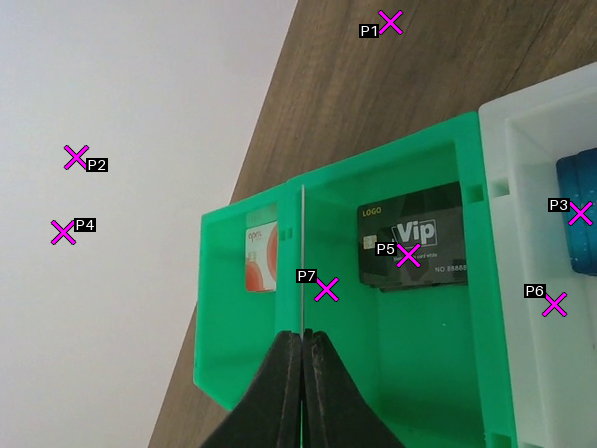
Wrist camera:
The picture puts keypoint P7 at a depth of 228 millimeters.
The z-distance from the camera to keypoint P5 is 220 millimeters.
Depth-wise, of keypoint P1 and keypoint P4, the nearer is keypoint P1.
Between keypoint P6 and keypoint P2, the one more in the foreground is keypoint P6.
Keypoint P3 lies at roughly 157 millimeters from the camera.
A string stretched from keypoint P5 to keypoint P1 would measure 191 millimeters.
